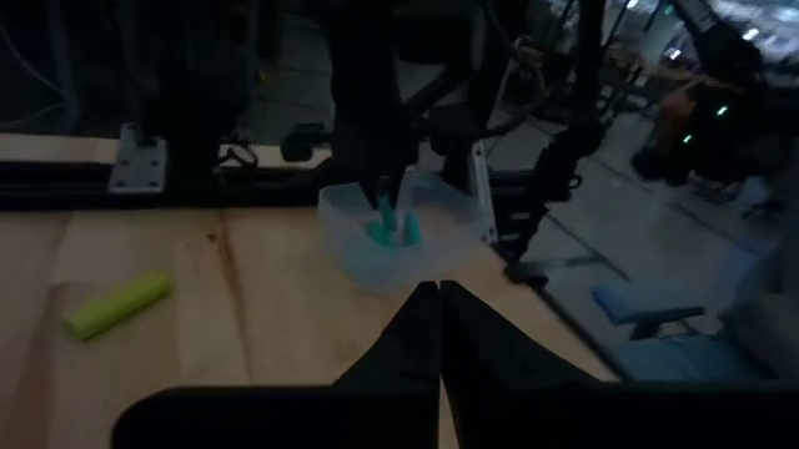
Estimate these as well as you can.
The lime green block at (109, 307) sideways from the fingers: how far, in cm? My estimate is 23.9cm left.
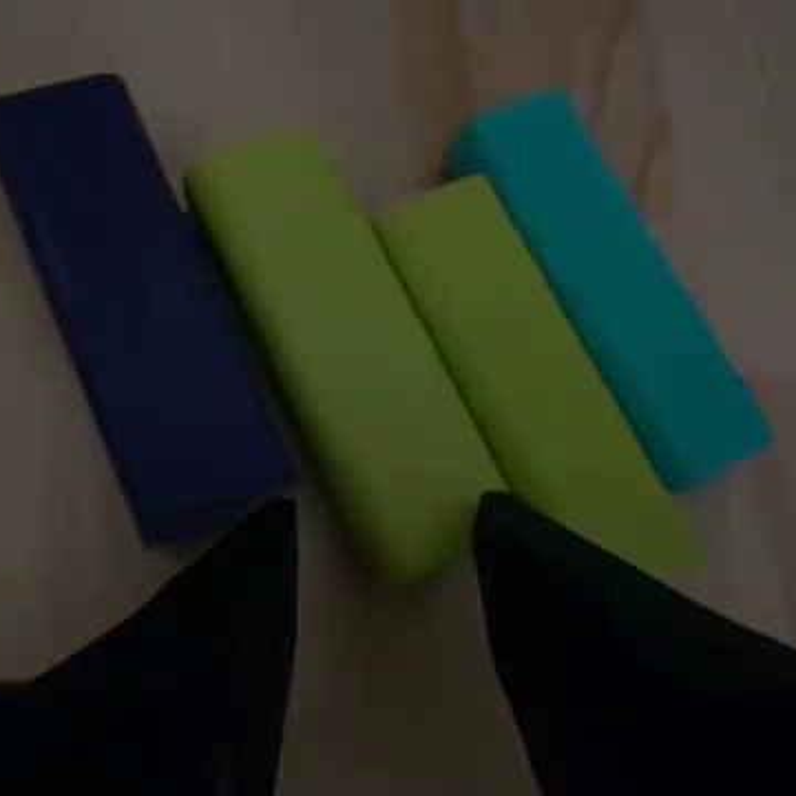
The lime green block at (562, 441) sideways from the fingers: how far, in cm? My estimate is 2.7cm right.
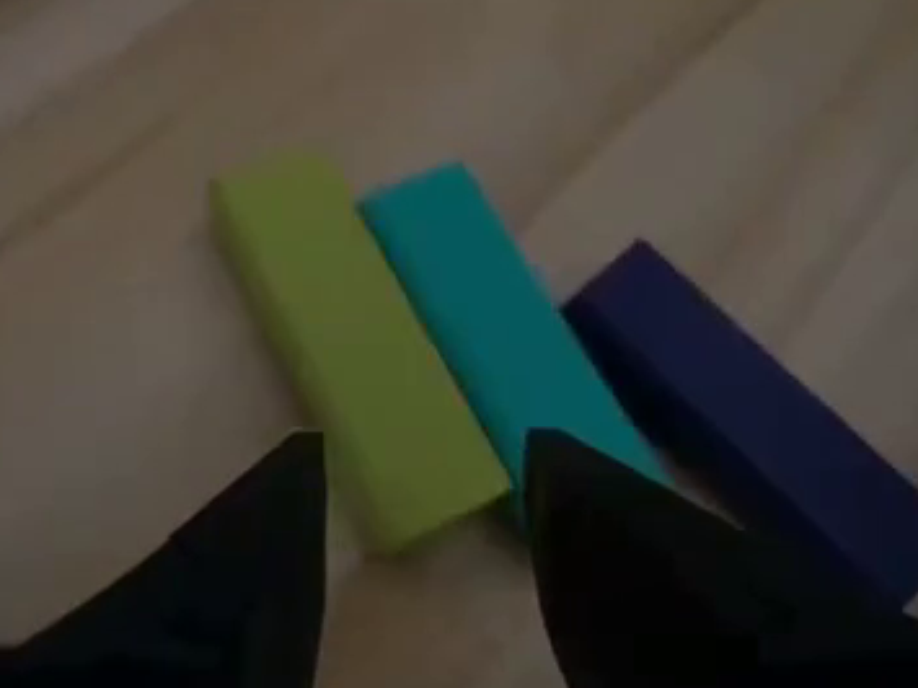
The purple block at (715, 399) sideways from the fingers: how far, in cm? My estimate is 5.6cm right.
